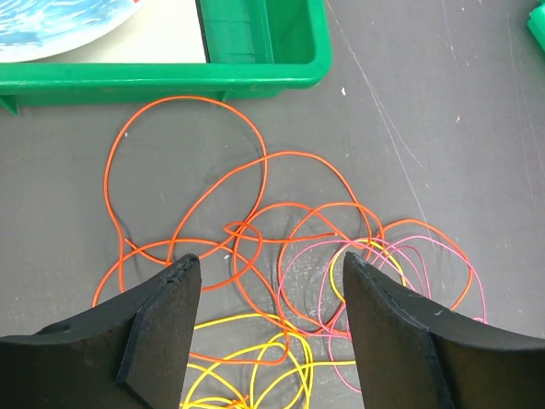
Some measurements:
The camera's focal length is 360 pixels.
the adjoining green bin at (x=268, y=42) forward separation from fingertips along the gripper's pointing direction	7.5 inches
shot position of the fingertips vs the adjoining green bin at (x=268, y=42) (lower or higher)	lower
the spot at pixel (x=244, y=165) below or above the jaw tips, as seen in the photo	above
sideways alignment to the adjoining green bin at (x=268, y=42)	0.1 inches left
